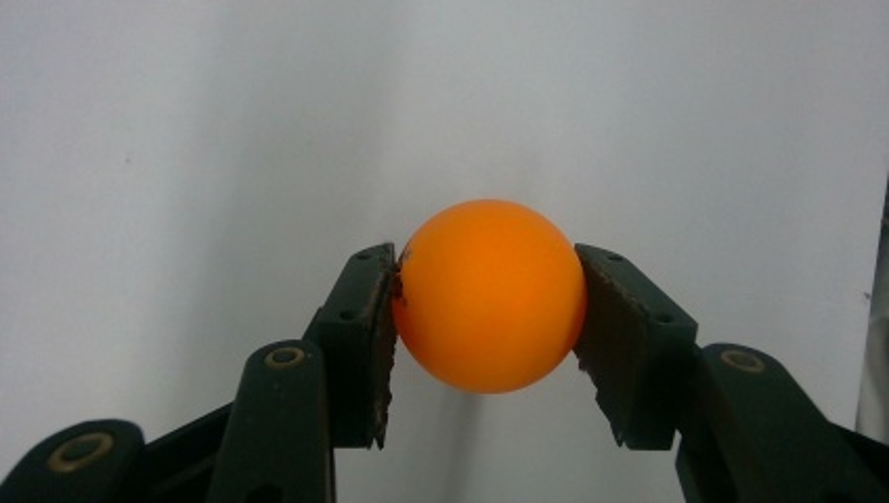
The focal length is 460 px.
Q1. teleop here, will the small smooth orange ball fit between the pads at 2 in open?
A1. yes

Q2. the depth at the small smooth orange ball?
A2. 2.8 in

